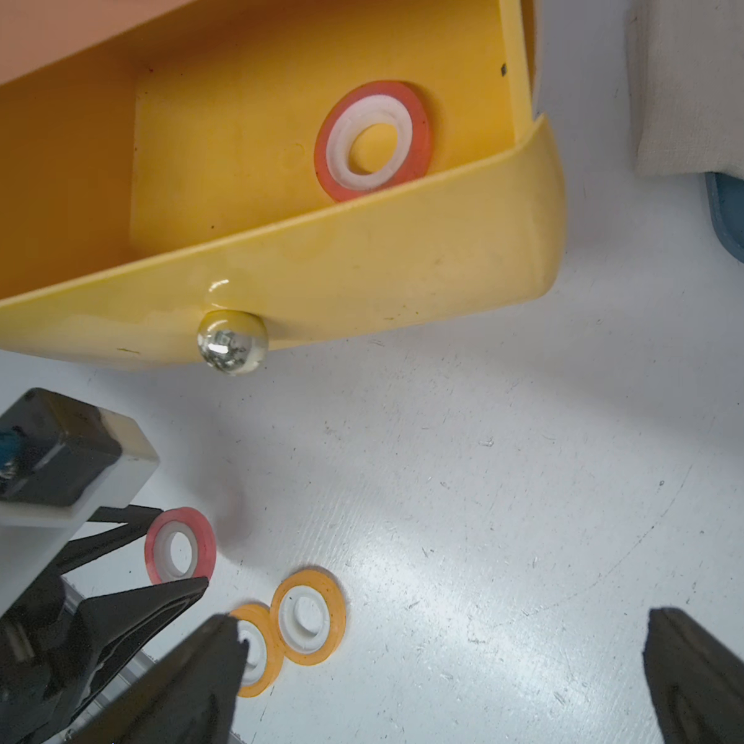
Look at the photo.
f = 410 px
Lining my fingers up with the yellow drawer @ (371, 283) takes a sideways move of 1.7 centimetres to the left.
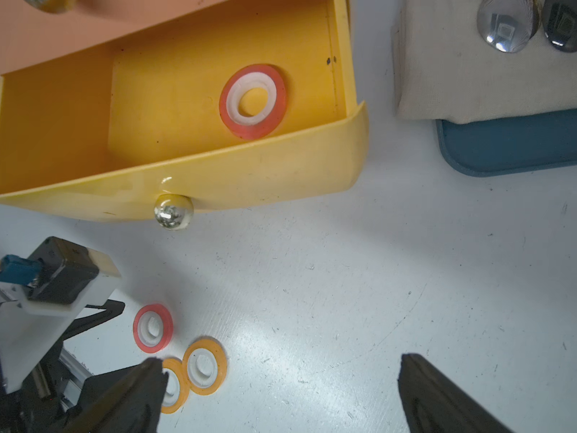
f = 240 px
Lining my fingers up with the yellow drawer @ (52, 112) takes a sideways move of 16.8 centimetres to the left.
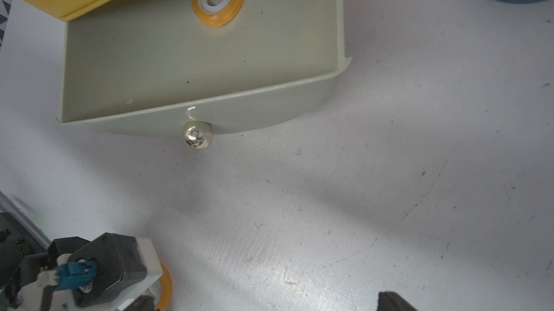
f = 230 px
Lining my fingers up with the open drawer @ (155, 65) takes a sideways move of 10.3 centimetres to the left.
